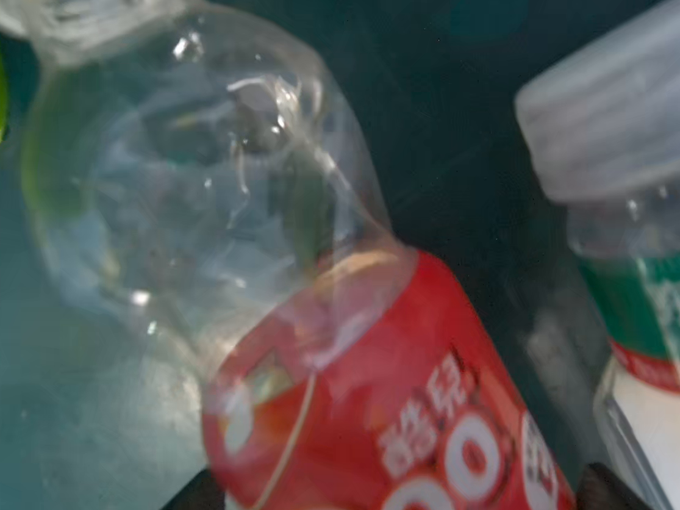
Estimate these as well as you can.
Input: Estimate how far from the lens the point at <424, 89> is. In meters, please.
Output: About 0.10 m.
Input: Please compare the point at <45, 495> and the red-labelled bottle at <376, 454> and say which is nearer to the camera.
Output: The red-labelled bottle at <376, 454>.
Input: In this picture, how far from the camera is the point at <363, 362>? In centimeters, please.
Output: About 6 cm.
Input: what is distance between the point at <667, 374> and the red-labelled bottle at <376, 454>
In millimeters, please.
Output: About 51 mm.
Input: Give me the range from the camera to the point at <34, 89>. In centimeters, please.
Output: About 12 cm.
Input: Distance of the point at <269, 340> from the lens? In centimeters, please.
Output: About 7 cm.
